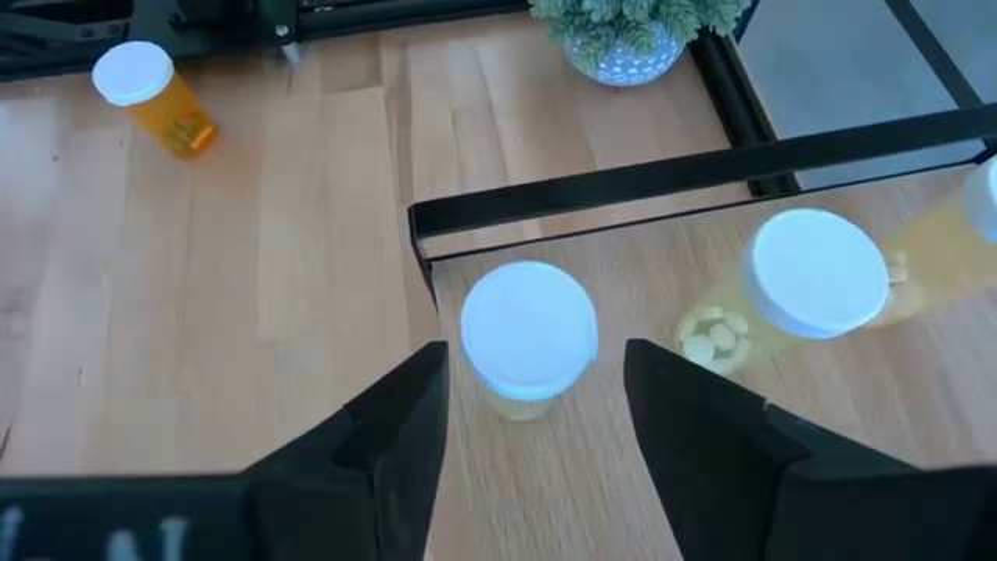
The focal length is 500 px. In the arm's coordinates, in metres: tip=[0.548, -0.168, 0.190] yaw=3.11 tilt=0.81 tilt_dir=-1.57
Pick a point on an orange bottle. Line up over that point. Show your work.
Orange bottle: at (151, 95)
Where the gripper would land: (543, 361)
Error right in the picture ≈ -0.235 m
Error up in the picture ≈ 0.208 m
Picture right, in the arm's axes = (cos(yaw), sin(yaw)) = (cos(3.11), sin(3.11)) = (-1.000, 0.032)
Picture up, in the arm's axes = (-sin(yaw), cos(yaw)) = (-0.032, -1.000)
Move = error right · picture right + error up · picture up = -0.235 · (-1.000, 0.032) + 0.208 · (-0.032, -1.000) = (0.228, -0.216) m
Goal = tip + move = (0.548, -0.168) + (0.228, -0.216) = (0.776, -0.384) m
Distance to move = √(0.228² + (-0.216)²) = 0.314 m
Lined up already (within 0.02 m)? 0.314 ≥ 0.02, so no
